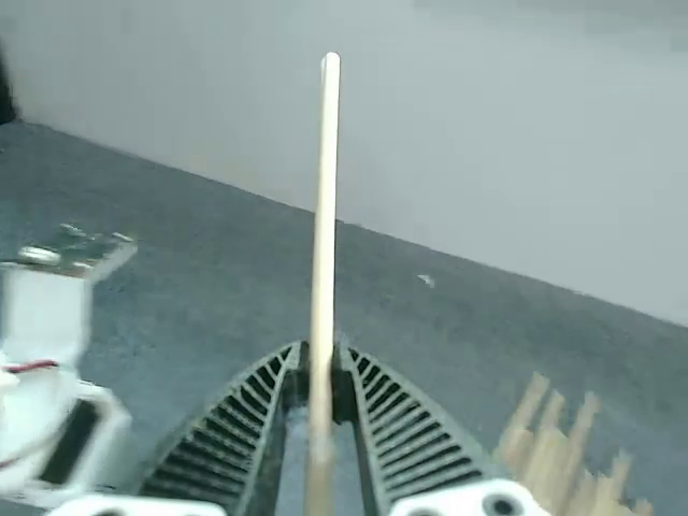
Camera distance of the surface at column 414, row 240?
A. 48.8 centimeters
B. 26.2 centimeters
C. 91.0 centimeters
A

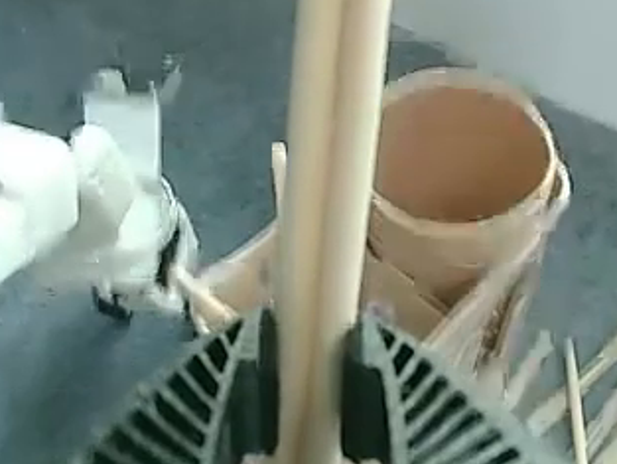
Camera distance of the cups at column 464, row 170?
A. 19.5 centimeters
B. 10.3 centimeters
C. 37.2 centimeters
C

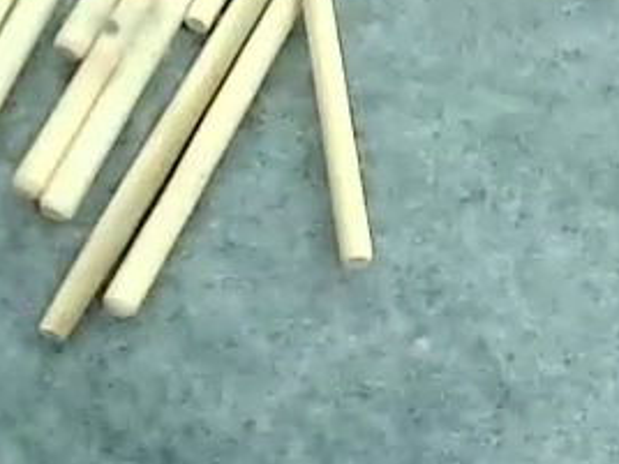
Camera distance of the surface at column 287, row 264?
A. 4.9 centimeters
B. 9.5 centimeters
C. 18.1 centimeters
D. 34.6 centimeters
C

